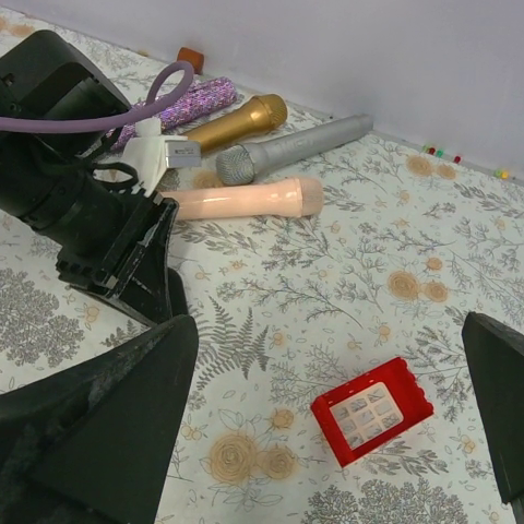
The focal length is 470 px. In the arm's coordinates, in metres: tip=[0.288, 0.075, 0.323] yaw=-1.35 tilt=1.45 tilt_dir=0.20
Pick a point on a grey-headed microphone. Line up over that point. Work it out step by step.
Grey-headed microphone: pixel (245, 161)
Going straight down, the gripper lands at: (254, 480)
Gap right in the picture: about -0.044 m
Gap up in the picture: about 0.333 m
Picture right, in the arm's axes = (cos(yaw), sin(yaw)) = (cos(-1.35), sin(-1.35)) = (0.219, -0.976)
Picture up, in the arm's axes = (-sin(yaw), cos(yaw)) = (0.976, 0.219)
Move = gap right * picture right + gap up * picture up = -0.044 * (0.219, -0.976) + 0.333 * (0.976, 0.219) = (0.315, 0.116) m
Target = tip + move = (0.288, 0.075) + (0.315, 0.116) = (0.603, 0.191) m
Distance to move = sqrt(0.315^2 + 0.116^2) = 0.336 m
Already lined up (within 0.02 m)? 0.336 >= 0.02, so no
